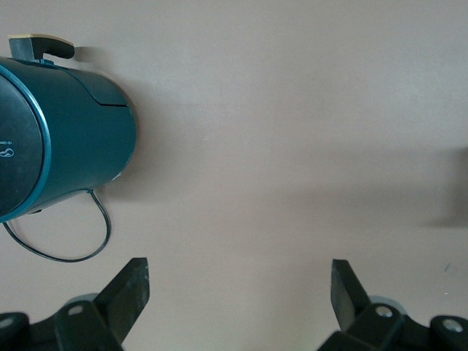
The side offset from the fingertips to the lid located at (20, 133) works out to twenty-seven centimetres to the left.
